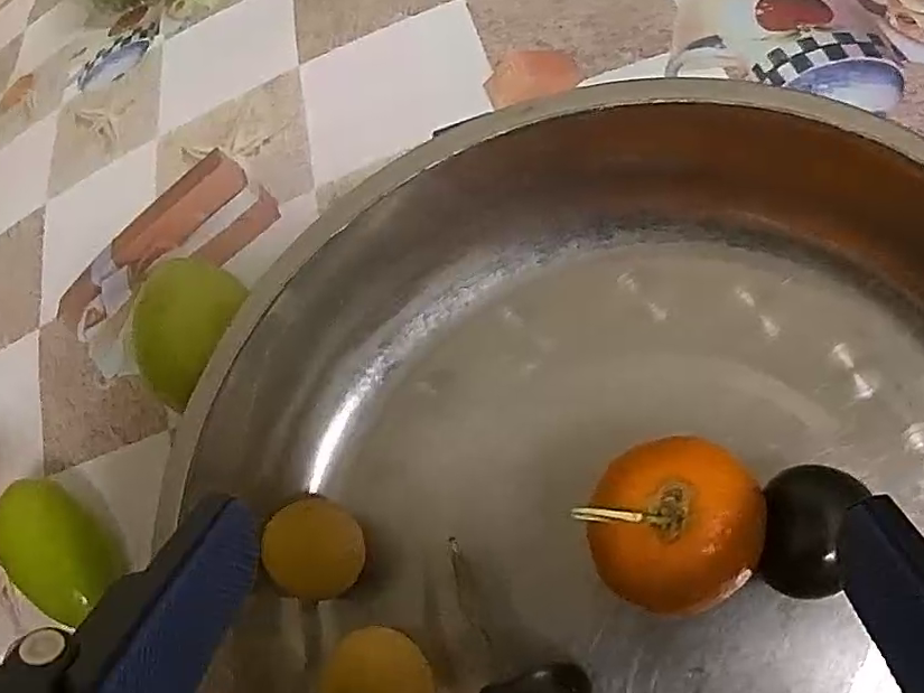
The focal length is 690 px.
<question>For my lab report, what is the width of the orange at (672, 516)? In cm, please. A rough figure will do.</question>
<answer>Roughly 4 centimetres.</answer>
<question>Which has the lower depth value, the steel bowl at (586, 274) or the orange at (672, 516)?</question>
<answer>The closer one is the orange.</answer>
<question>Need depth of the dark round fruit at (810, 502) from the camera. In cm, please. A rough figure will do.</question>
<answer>Estimated at 13 centimetres.</answer>
